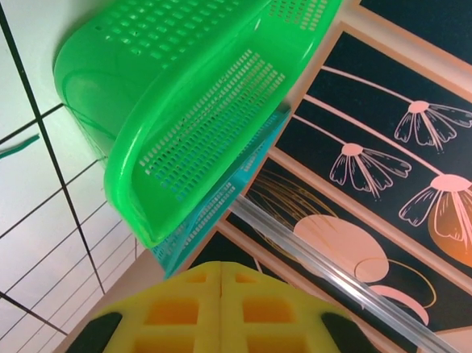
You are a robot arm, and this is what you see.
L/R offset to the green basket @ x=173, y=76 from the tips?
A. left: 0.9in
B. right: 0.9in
A.
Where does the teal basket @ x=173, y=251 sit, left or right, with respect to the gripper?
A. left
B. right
A.
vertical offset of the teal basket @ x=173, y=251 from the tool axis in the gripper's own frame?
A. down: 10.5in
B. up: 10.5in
A.
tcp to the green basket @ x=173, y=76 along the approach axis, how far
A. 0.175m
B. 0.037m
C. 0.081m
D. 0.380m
C.
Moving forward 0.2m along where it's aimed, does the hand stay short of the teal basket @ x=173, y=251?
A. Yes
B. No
A.
